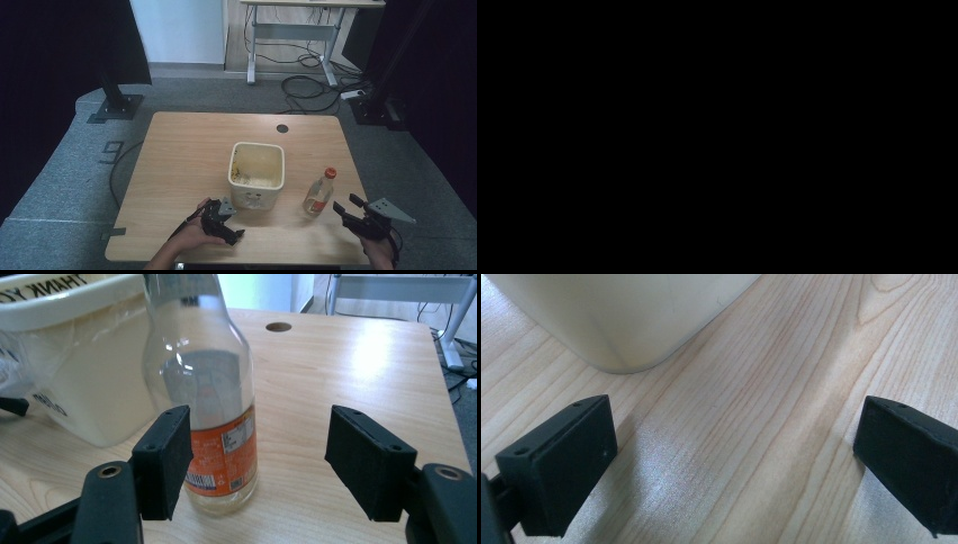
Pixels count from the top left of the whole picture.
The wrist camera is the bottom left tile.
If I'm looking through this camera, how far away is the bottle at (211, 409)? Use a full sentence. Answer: The depth of the bottle at (211, 409) is 12.5 centimeters.
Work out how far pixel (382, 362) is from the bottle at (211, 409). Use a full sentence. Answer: The segment joining pixel (382, 362) and the bottle at (211, 409) has a length of 31.8 centimeters.
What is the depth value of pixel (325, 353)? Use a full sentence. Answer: Measured from the camera, pixel (325, 353) is 37.6 centimeters away.
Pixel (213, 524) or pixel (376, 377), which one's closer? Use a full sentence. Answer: Comparing pixel (376, 377) with pixel (213, 524), the nearer to the camera is pixel (213, 524).
